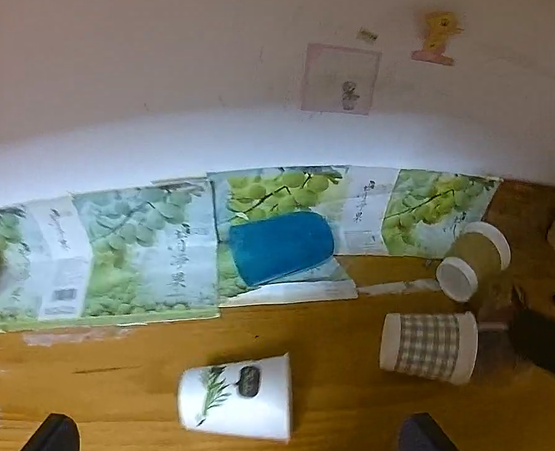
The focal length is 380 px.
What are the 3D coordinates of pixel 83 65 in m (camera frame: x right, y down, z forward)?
(-0.166, -0.155, 0.296)

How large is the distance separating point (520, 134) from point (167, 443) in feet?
1.724

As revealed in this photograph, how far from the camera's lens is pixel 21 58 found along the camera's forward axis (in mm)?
272

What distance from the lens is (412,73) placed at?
35.3 cm

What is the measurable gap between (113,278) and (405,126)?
369mm

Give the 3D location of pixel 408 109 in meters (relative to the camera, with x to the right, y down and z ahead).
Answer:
(0.139, -0.127, 0.381)

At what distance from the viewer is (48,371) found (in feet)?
1.043

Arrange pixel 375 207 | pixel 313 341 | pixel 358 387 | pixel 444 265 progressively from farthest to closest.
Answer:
pixel 375 207 → pixel 444 265 → pixel 313 341 → pixel 358 387

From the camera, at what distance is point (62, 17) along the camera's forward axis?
261 mm

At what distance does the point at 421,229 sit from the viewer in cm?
49.5

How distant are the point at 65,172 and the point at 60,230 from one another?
0.086 m

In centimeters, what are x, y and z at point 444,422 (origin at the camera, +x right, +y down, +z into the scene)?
(16.6, 17.7, 30.7)

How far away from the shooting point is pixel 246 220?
0.455 meters

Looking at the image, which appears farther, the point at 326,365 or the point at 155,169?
the point at 155,169

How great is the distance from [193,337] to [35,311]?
197 mm

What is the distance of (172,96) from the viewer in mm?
337

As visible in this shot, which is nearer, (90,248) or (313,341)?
(313,341)

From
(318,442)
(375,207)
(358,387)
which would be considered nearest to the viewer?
(318,442)

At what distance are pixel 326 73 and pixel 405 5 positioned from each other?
10.7 centimetres

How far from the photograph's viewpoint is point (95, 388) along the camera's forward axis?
12.24 inches

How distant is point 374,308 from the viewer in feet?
1.326

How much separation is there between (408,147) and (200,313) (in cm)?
29.2
